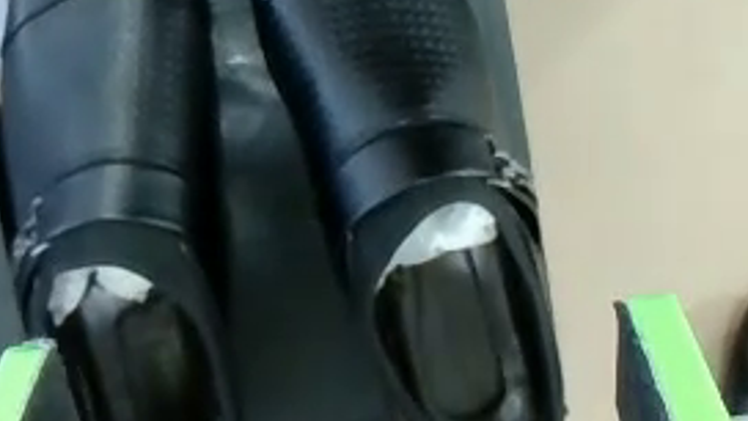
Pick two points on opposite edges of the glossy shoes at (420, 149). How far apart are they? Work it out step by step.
Actual span ≈ 6.9 cm
Opposite edges: (320, 182), (501, 124)
Span in pixels = √((501 - 320)² + (182 - 124)²) = 190 px
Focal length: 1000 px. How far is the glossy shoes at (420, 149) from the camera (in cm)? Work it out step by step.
Distance = focal length × actual span / span in pixels = 1000 × 6.9 / 190 = 36.3 cm
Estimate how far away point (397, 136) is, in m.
0.342
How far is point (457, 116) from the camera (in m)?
0.350
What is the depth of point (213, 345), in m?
0.332
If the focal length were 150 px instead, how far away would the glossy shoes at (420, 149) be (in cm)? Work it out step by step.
Distance = focal length × actual span / span in pixels = 150 × 6.9 / 190 = 5.4 cm
